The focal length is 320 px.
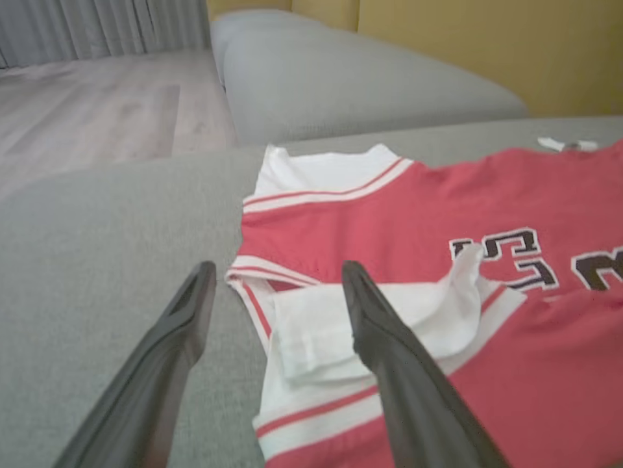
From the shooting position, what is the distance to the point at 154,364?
6.5 cm

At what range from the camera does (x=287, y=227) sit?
9.34 inches

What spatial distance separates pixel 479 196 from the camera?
0.276 m

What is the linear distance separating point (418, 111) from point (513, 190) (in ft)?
1.211

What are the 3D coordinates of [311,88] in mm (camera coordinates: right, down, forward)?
(-1, -287, 641)

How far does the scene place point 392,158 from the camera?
306 millimetres

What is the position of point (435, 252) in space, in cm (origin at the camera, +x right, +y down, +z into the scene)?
(8.4, 1.3, 22.5)

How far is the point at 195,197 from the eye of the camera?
0.925ft

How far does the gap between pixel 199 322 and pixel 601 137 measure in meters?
0.525

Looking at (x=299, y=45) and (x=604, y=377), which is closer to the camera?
(x=604, y=377)

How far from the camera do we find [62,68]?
249.0cm

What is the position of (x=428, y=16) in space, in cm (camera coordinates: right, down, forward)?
(35.1, -65.6, 100.5)

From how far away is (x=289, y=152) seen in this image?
0.375 m

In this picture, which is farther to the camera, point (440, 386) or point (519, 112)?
point (519, 112)

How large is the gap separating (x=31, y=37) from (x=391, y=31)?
325.8 centimetres

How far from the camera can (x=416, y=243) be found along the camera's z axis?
0.231m

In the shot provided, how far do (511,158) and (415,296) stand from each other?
8.01 inches

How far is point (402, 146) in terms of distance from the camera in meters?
0.375

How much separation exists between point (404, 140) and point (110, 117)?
1.676 m

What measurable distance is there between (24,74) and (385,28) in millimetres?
2962

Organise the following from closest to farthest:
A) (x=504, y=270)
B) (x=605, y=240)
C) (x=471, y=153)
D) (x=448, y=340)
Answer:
(x=448, y=340) → (x=504, y=270) → (x=605, y=240) → (x=471, y=153)

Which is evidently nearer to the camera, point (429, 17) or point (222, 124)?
point (429, 17)

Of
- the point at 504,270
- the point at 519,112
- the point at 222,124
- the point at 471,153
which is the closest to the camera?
the point at 504,270
